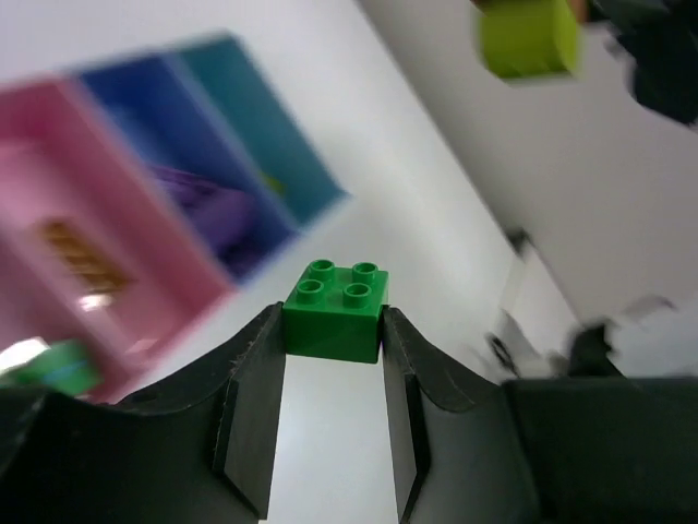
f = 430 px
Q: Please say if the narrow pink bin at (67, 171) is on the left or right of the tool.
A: left
